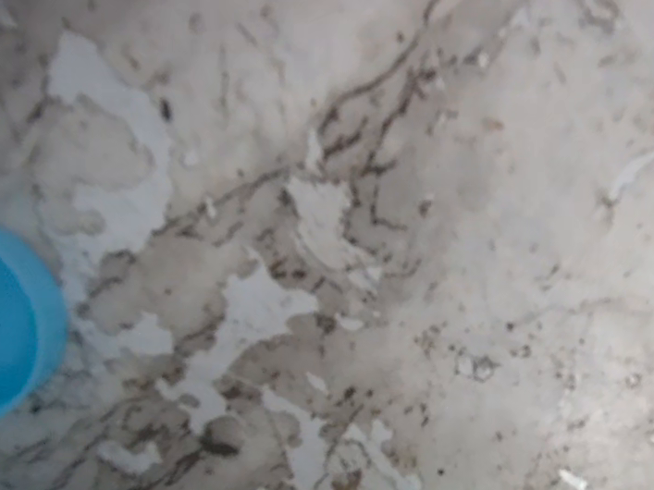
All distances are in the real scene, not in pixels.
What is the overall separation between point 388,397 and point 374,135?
36 mm

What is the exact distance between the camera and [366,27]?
90 mm

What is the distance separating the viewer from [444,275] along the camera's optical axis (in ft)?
0.301

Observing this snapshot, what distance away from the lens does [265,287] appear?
95mm

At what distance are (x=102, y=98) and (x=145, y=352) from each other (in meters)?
0.033

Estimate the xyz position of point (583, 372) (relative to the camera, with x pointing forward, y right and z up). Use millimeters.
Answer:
(91, 40, -18)

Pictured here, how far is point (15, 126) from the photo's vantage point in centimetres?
9.7

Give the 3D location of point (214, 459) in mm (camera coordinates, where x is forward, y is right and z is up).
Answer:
(99, -17, -32)

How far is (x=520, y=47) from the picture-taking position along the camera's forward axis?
0.087 meters

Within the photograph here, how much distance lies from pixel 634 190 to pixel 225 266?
0.060 m

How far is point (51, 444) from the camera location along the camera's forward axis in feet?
0.334

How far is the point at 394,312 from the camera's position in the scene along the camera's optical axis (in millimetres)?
93

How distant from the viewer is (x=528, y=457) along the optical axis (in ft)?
0.305

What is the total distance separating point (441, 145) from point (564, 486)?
2.14 inches

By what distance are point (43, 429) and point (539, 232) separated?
0.081 meters

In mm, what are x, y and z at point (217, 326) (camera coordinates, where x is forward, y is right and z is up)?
(97, -16, -12)

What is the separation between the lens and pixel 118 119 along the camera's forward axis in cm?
9.5
